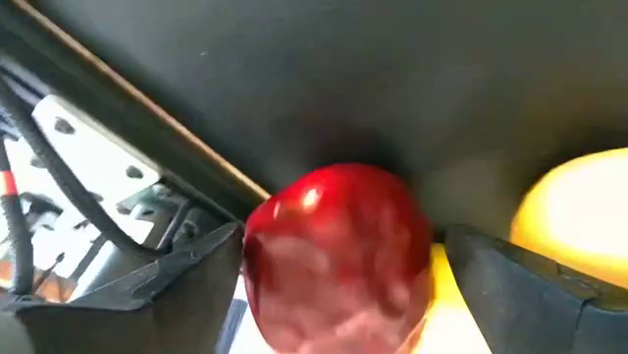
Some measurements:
Do you know how far the fingertips are from the shiny red apple near x=338, y=258 in inches? Format: JSON
=> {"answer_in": 0.7}
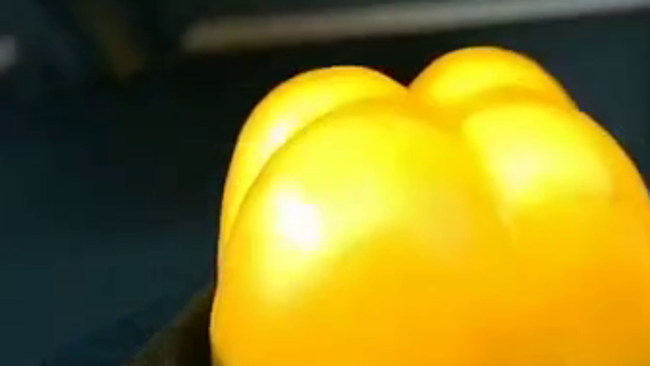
Do you know how far the fingertips are from the pepper in inches? Format: JSON
=> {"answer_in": 1.2}
